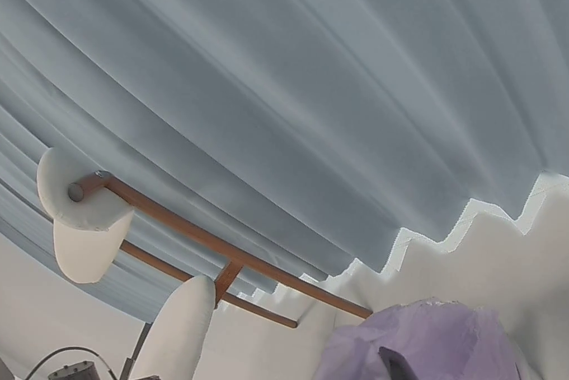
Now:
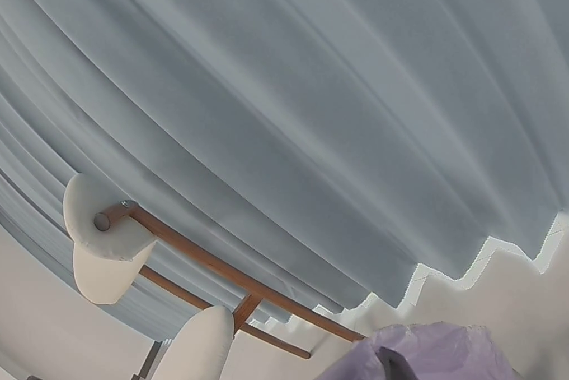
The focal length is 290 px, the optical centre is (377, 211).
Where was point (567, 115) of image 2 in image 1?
[548, 72]
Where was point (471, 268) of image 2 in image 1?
[454, 231]
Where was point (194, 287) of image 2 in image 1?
[176, 260]
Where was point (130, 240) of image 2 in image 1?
[105, 210]
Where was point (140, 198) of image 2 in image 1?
[117, 171]
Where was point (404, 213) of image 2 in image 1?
[385, 174]
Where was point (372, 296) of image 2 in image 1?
[356, 262]
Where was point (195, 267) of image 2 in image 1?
[178, 241]
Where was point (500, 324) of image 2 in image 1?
[483, 285]
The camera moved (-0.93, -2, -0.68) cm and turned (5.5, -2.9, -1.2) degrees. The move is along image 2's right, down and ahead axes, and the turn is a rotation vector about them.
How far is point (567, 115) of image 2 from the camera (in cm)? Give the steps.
In image 1: (548, 72)
Lens distortion: too large to triangulate
Depth ≈ 36.3 cm
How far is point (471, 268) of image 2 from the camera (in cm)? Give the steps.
In image 1: (454, 231)
Lens distortion: small
Without the rotation = (454, 231) rotated by (-5.5, 2.9, 1.2) degrees = (470, 262)
Disparity in y = 262 - 268 = -6 px, too small to triangulate
Depth ≈ 69.7 cm
